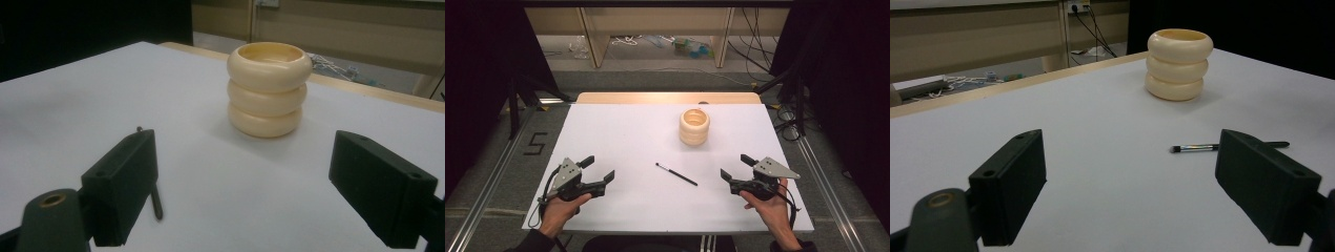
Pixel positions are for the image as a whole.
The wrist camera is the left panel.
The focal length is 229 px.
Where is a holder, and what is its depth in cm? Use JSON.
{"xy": [270, 91], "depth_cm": 25.9}
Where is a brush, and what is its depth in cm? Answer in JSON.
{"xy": [157, 203], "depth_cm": 22.0}
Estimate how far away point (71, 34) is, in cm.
84.3
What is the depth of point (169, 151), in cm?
28.6
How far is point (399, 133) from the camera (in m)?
0.309
